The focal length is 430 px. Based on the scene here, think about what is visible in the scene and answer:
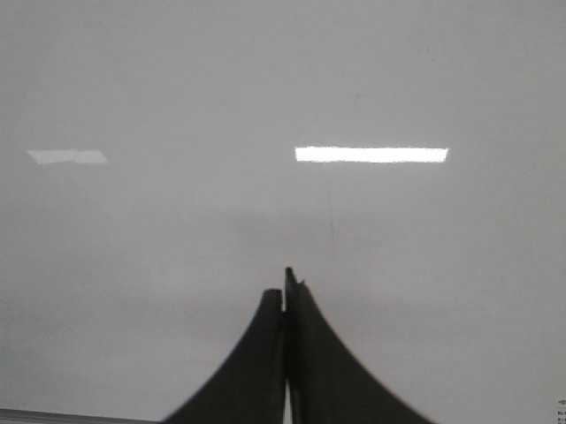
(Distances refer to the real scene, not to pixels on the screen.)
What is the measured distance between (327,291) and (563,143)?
191 mm

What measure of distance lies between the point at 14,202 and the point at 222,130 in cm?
17.6

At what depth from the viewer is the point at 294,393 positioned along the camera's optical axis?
0.293 feet

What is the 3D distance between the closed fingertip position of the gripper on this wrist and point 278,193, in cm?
20.7

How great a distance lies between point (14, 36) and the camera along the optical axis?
0.34 meters

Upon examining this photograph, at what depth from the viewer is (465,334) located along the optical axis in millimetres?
314

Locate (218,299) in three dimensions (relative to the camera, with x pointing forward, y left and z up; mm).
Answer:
(328, 46, -74)

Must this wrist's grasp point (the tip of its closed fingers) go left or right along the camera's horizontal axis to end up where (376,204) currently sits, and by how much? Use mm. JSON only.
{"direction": "right", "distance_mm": 66}

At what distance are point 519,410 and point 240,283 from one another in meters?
0.22

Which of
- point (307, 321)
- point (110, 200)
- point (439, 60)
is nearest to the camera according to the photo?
point (307, 321)

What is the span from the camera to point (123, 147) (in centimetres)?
33.3

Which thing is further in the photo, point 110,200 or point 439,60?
point 110,200

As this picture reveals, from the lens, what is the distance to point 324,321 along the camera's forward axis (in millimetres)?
94

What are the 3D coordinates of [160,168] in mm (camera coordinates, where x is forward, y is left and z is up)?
(330, 91, 25)

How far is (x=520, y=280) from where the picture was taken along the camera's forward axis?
305 mm

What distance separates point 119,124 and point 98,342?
0.558 ft

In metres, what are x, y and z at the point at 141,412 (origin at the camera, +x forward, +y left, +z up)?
(0.347, 0.110, -0.166)

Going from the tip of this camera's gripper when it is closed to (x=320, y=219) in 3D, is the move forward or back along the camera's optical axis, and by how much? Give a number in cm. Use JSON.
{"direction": "forward", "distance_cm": 20.0}

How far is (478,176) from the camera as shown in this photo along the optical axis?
0.30m

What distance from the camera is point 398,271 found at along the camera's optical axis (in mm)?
314

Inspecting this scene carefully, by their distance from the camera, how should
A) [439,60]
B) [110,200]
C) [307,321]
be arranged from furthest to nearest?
1. [110,200]
2. [439,60]
3. [307,321]

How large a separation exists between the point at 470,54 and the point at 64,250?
33.3 centimetres

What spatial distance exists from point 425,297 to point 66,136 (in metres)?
0.29

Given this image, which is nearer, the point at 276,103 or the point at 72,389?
the point at 276,103

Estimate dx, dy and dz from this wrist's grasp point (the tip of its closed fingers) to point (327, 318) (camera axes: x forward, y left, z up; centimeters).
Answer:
(20.8, -3.2, -5.5)

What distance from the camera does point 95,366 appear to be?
34.6 centimetres

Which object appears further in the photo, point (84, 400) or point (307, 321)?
point (84, 400)
